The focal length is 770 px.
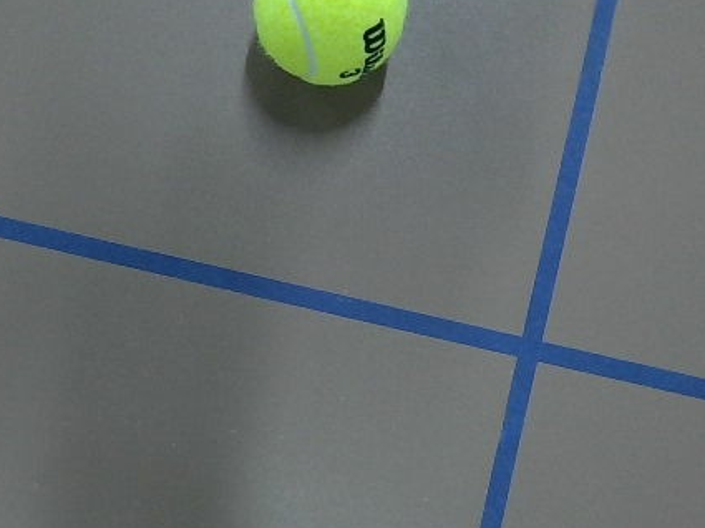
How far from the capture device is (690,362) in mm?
385

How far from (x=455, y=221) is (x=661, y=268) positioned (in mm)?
104

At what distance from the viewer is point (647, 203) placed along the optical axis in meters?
0.389

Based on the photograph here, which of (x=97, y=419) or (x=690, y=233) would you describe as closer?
(x=97, y=419)

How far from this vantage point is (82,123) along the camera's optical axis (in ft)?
1.205

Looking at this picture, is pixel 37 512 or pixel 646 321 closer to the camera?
pixel 37 512

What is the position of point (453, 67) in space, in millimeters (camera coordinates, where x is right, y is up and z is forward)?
(49, 97, 386)

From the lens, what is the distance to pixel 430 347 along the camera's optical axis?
374mm

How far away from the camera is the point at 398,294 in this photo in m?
0.375

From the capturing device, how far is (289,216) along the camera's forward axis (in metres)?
0.373

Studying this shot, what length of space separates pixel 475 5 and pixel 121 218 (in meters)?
0.203

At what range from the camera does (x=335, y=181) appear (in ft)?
1.235

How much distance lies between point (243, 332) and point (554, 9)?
222mm

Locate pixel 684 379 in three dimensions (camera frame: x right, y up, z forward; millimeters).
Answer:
(161, -57, 384)

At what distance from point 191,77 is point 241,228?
0.078 meters

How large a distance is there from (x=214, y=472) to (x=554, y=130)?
0.235 metres

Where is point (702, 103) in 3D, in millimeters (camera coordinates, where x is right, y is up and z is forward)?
(173, 79, 396)

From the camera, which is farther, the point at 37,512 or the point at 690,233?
the point at 690,233

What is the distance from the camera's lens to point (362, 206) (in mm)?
377

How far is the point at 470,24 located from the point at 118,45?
0.173 meters

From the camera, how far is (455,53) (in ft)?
1.269
